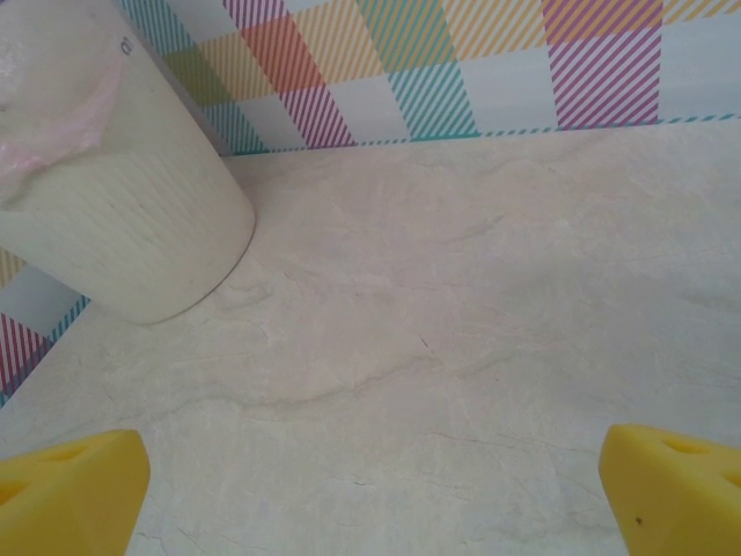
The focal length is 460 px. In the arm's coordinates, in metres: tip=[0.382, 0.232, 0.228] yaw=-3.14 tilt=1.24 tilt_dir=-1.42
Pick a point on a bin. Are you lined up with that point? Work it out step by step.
Bin: pixel (127, 220)
Going straight down, the gripper lands: below the picture
Gap right in the picture ≈ -0.281 m
Gap up in the picture ≈ 0.293 m
Picture right, in the arm's axes = (cos(yaw), sin(yaw)) = (cos(-3.14), sin(-3.14)) = (-1.000, -0.002)
Picture up, in the arm's axes = (-sin(yaw), cos(yaw)) = (0.002, -1.000)
Move = gap right × picture right + gap up × picture up = -0.281 × (-1.000, -0.002) + 0.293 × (0.002, -1.000) = (0.282, -0.292) m
New position = tip + move = (0.382, 0.232) + (0.282, -0.292) = (0.664, -0.060) m
Distance to move = √(0.282² + (-0.292)²) = 0.406 m
Lined up (within 0.02 m)? 0.406 ≥ 0.02, so no
